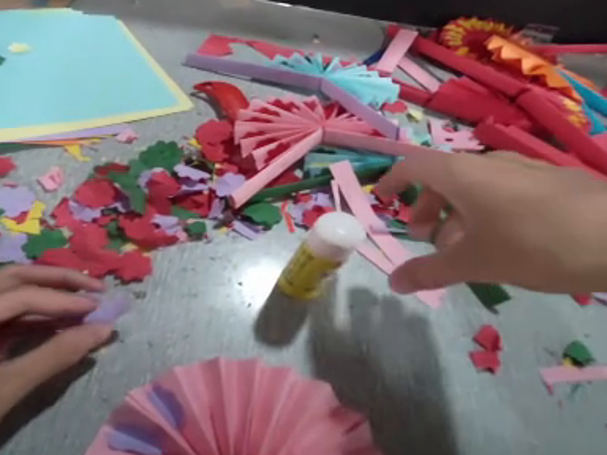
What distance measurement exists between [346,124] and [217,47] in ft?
0.708

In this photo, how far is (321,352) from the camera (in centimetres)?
35.8

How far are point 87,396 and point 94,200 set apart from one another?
15.5cm

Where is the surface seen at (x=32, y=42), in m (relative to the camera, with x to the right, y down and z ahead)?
(-0.280, -0.245, 0.438)

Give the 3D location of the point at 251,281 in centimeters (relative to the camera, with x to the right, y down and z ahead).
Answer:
(-3.8, 4.5, 37.2)

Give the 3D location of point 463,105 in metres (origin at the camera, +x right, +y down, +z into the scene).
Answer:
(0.167, -0.169, 0.511)

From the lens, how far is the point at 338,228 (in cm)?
29.2

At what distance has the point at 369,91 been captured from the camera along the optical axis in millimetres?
452

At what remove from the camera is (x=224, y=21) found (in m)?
0.554

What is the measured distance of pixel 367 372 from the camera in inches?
14.11

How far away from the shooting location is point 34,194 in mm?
367

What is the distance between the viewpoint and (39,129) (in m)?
0.395

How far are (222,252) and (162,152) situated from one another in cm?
12.0

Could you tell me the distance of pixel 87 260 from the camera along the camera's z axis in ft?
1.145

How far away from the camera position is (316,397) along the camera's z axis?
333 millimetres
